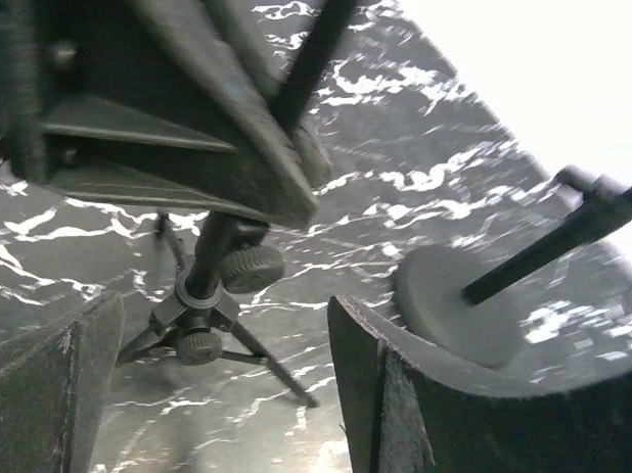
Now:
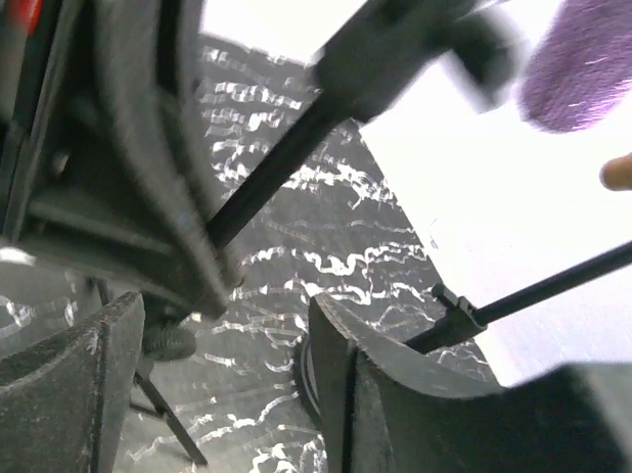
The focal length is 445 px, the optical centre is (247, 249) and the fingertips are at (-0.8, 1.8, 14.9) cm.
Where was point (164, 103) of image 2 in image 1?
out of view
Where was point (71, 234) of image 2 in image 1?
[107, 163]
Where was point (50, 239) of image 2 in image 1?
[85, 172]
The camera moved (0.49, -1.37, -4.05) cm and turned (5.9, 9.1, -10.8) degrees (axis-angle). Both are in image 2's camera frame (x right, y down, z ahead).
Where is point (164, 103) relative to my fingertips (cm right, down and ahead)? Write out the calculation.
Match in image 1: out of view, so can't triangulate
Depth: about 13.9 cm
Right of the camera = (x - centre x) * depth / focal length = (164 - 247) * 13.9 / 445 = -2.6 cm
Down from the camera = (y - centre y) * depth / focal length = (103 - 249) * 13.9 / 445 = -4.6 cm
From the fingertips = (right, down, depth) - fingertips = (-2.6, -4.6, 13.9) - (-0.8, 1.8, 14.9) = (-1.8, -6.4, -1.0) cm
Between the fingers? no
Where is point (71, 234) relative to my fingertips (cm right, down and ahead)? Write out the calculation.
Match in image 1: (107, 163)
Lens distortion: small
Corrected for the turn = (107, 163) rotated by (-5.9, -9.1, 10.8) degrees = (44, 173)
Parallax in y = 173 - 234 = -61 px
Pixels from centre = 173 - 249 = -76 px
Depth = (focal length * move down - pixels from centre * move ahead) / parallax = (445 * (-1.37) - (-76) * (-4.05)) / (-61) = (-609.65 - 307.8) / (-61) = -917.45 / (-61) = 15.0 cm
Right of the camera = (x - centre x) * depth / focal length = (71 - 247) * 15.0 / 445 = -5.9 cm
Down from the camera = (y - centre y) * depth / focal length = (234 - 249) * 15.0 / 445 = -0.5 cm
From the fingertips = (right, down, depth) - fingertips = (-5.9, -0.5, 15.0) - (-0.8, 1.8, 14.9) = (-5.1, -2.3, 0.1) cm
Between the fingers? no
